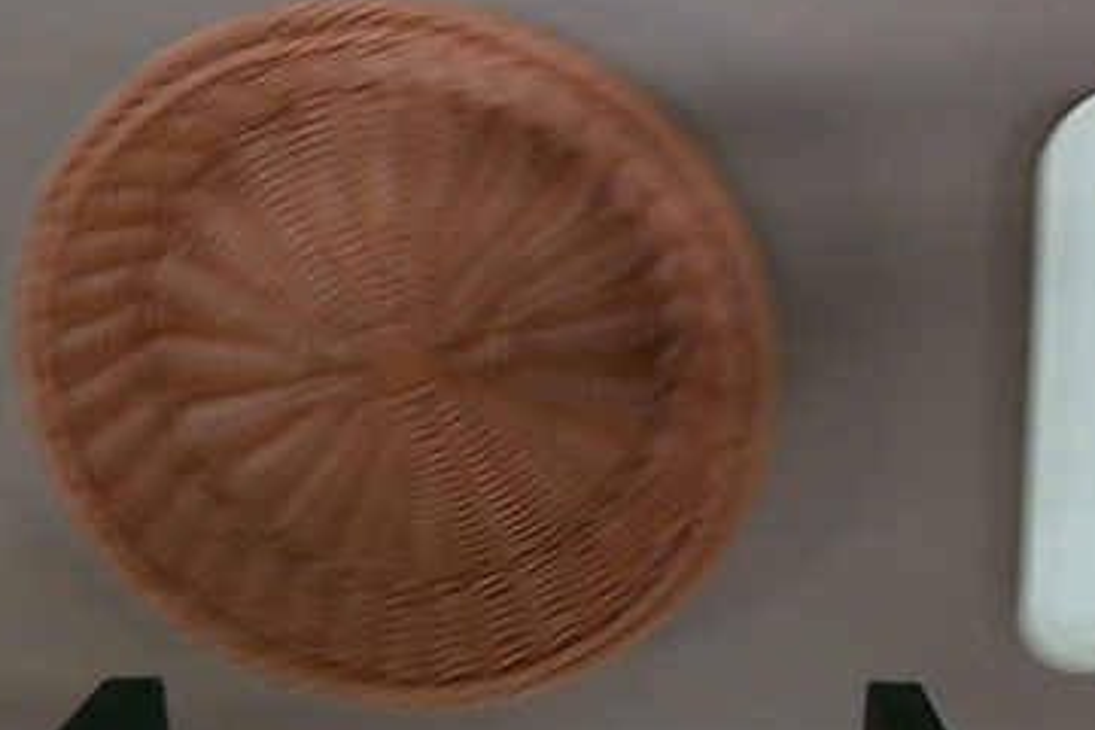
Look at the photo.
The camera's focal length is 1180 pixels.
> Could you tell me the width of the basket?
0.289m
